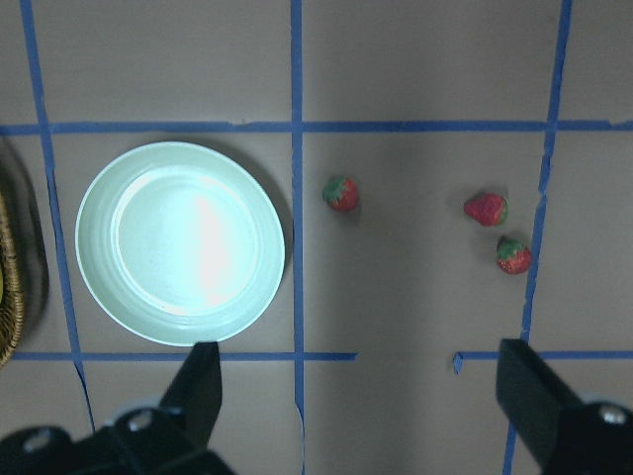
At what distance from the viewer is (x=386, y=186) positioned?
1.455ft

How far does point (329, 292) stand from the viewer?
1.552ft

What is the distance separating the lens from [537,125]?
42.9cm

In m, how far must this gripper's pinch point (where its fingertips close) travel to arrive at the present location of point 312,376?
0.360

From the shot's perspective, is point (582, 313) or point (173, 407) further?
point (582, 313)

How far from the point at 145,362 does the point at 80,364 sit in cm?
7.0

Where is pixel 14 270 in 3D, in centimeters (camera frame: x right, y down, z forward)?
(-28.7, 3.3, 42.7)

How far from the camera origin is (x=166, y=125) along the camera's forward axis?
1.400 ft

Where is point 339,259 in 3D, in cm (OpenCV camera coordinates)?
(1.5, 2.4, 46.4)

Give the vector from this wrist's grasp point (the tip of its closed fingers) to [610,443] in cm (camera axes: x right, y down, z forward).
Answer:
(4.3, 0.1, -7.1)

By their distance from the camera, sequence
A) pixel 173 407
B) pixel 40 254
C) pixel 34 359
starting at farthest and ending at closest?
pixel 34 359 > pixel 40 254 > pixel 173 407

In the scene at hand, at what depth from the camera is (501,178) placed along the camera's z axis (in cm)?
44.2

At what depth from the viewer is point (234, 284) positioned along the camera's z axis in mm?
463

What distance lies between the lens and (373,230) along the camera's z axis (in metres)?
0.455

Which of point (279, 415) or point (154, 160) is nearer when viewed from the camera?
point (154, 160)

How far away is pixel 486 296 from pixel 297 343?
0.662ft

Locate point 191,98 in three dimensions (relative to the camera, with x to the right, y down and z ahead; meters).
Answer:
(-0.121, -0.124, 0.420)

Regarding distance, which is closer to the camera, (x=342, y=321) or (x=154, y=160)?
(x=154, y=160)

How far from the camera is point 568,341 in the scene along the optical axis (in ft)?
1.609

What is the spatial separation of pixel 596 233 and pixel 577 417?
1.370 ft

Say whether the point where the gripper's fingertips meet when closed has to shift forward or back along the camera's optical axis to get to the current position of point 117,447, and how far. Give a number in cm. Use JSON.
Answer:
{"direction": "back", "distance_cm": 6.9}

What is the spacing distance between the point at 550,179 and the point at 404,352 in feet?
0.745

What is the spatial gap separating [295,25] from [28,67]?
0.242 metres

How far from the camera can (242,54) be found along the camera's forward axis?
410 mm

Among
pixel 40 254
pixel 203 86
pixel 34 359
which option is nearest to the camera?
pixel 203 86

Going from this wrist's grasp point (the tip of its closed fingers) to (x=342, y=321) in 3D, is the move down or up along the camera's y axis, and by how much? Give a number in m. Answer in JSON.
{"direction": "down", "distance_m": 0.050}

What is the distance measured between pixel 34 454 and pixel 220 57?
38.2 centimetres
